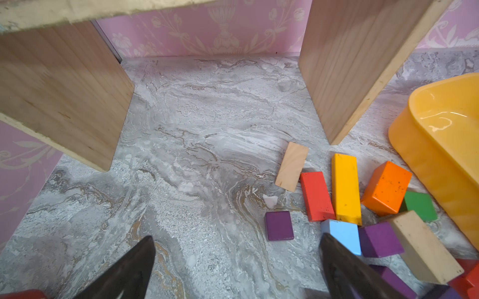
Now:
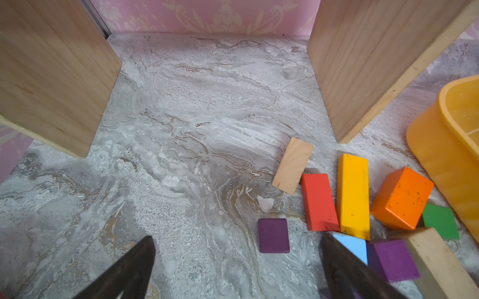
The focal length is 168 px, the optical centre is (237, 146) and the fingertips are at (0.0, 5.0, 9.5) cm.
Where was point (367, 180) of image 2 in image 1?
[357, 175]
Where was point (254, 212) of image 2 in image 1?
[261, 208]
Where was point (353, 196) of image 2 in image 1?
[345, 189]
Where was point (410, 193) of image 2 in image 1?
[392, 183]
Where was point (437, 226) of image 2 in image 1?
[417, 209]
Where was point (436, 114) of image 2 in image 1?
[408, 116]
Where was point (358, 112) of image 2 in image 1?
[344, 118]
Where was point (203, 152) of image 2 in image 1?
[213, 160]
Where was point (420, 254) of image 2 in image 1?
[403, 232]
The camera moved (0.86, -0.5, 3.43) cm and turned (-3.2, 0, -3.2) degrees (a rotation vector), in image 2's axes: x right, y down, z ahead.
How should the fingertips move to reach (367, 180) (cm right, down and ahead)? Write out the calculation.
In image 1: (357, 175)
Lens distortion: small
With the camera's turn undone = (357, 175) rotated by (3.2, 0, 3.2) degrees = (354, 172)
Shift in x = 354 - 367 = -13 px
Pixels from centre = 354 - 237 = 117 px
Depth = (focal length * move right - pixels from centre * move ahead) / shift = (168 * 0.86 - 117 * 3.43) / (-13) = (144.48 - 401.31) / (-13) = -256.83 / (-13) = 19.8 cm
Right of the camera ~ 15.4 cm
Down from the camera ~ 3.7 cm
From the fingertips = (right, down, depth) - fingertips = (15.4, 3.7, 19.8) - (0.0, 5.0, 9.5) = (15.4, -1.3, 10.3) cm
Would the fingertips close on that exact spot? no
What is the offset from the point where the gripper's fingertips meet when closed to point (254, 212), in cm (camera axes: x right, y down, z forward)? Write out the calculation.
In image 1: (261, 208)
Lens distortion: small
With the camera's turn undone = (261, 208) rotated by (3.2, 0, 3.2) degrees = (257, 199)
Shift in y = 199 - 212 = -13 px
Pixels from centre = 199 - 146 = 53 px
Depth = (focal length * move down - pixels from centre * move ahead) / shift = (168 * (-0.5) - 53 * 3.43) / (-13) = (-84 - 181.79) / (-13) = -265.79 / (-13) = 20.4 cm
Right of the camera ~ 2.1 cm
Down from the camera ~ 7.5 cm
From the fingertips = (right, down, depth) - fingertips = (2.1, 7.5, 20.4) - (0.0, 5.0, 9.5) = (2.1, 2.5, 10.9) cm
Would the fingertips close on that exact spot? no
